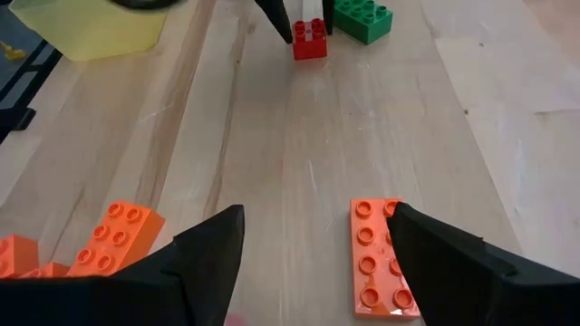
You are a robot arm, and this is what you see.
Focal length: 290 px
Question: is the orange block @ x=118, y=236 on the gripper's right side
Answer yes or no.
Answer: no

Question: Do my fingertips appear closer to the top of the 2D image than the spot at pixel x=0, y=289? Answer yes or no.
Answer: yes

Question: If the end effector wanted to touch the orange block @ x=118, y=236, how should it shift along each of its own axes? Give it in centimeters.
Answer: 12.1 centimeters to the left, 5.3 centimeters down, 6.2 centimeters forward

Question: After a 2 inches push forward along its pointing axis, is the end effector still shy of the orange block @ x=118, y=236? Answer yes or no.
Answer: yes

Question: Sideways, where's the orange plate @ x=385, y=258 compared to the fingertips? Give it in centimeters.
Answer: 4.0 centimeters to the right

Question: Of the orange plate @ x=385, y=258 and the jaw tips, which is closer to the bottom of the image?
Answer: the orange plate @ x=385, y=258

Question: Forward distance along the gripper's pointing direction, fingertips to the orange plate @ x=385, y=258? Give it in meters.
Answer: about 0.033 meters

